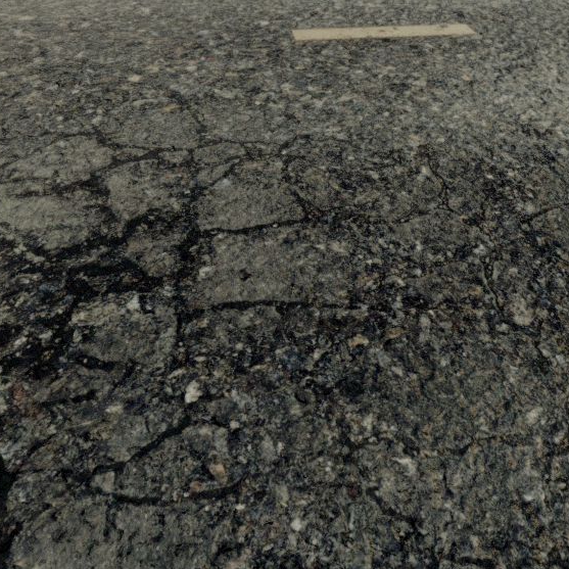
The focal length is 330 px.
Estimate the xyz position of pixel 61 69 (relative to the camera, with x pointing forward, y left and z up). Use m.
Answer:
(2.08, 1.45, 1.40)

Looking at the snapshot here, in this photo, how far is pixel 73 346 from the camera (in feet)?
4.05

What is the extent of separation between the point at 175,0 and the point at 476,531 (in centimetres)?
391

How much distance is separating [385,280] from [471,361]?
46cm

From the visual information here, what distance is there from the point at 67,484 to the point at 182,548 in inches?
16.2

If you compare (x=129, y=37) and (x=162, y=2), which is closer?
(x=129, y=37)

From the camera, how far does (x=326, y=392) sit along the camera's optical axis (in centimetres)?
122

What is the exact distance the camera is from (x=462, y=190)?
1745 millimetres

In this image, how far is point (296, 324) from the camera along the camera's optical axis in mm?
1334

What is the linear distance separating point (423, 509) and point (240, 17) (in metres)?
3.35

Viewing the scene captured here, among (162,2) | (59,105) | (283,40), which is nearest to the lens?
(59,105)

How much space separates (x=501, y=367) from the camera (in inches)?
51.4

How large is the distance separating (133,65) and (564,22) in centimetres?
362

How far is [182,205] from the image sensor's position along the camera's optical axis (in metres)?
1.58

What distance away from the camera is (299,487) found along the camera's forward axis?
1076 millimetres

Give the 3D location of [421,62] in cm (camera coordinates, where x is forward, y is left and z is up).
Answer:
(236, -100, 163)

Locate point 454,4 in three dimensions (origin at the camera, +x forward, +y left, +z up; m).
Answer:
(2.94, -1.55, 2.56)

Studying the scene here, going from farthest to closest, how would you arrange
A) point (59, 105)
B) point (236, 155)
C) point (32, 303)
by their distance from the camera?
point (59, 105)
point (236, 155)
point (32, 303)

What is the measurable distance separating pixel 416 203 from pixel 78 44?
100 inches

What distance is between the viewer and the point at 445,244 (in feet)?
5.15

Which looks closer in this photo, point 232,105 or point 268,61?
point 232,105

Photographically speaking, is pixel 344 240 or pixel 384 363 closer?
pixel 384 363

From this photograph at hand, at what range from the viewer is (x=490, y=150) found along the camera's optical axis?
1.91m
